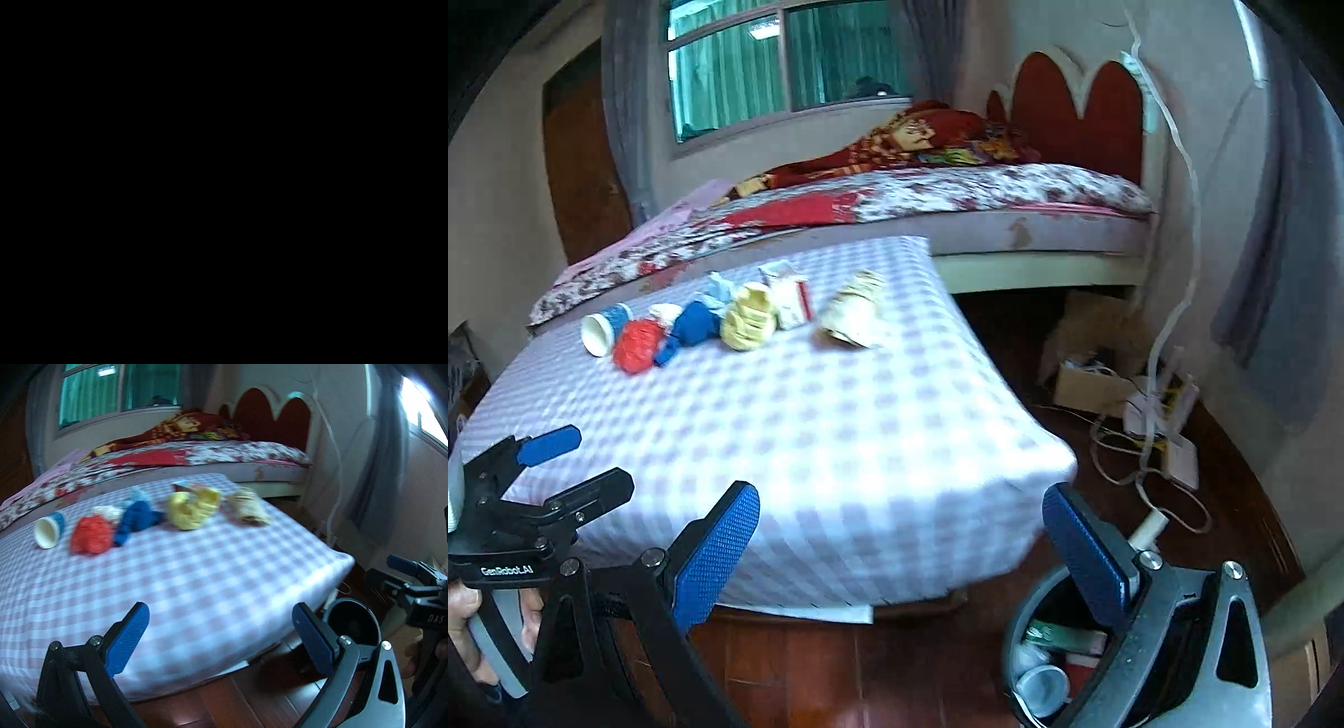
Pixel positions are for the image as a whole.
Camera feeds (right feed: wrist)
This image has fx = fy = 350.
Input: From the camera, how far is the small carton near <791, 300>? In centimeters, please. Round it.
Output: About 34 cm.
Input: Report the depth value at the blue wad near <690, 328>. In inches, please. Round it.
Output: About 14 in.
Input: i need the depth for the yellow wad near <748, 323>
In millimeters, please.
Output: About 307 mm.
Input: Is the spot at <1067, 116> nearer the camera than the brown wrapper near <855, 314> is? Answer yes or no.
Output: No.
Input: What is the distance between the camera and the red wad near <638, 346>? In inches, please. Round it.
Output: About 13 in.
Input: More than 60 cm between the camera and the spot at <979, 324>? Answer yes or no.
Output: Yes.
